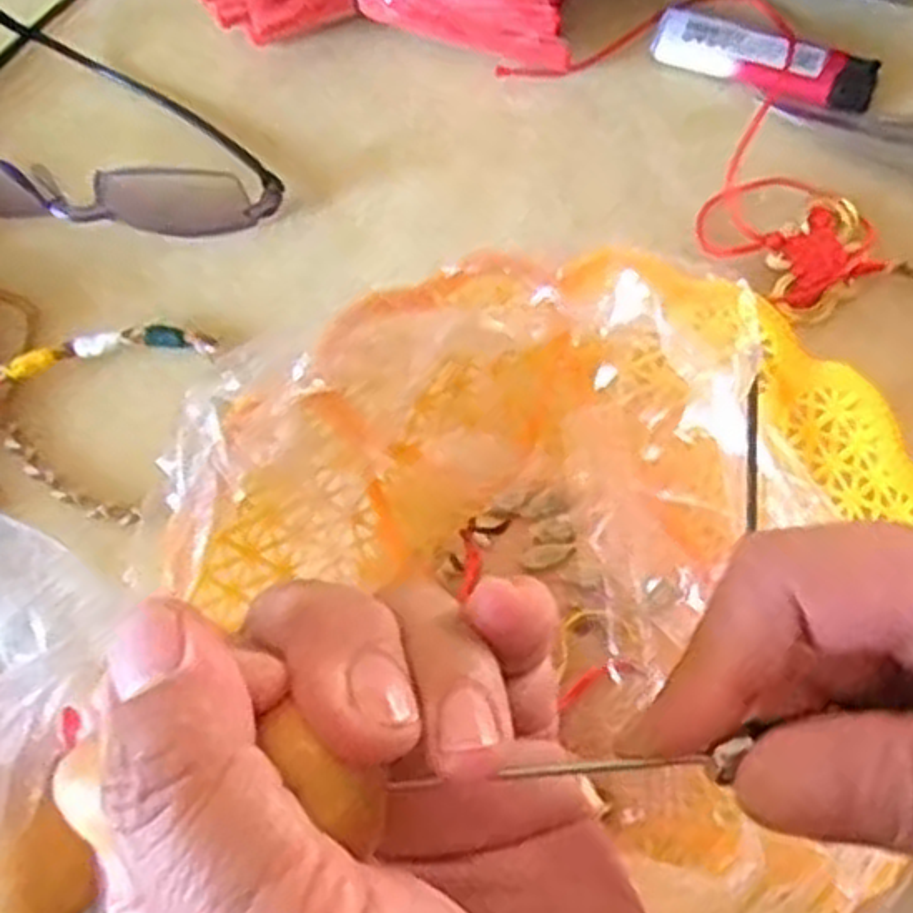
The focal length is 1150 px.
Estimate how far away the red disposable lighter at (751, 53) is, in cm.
41.5
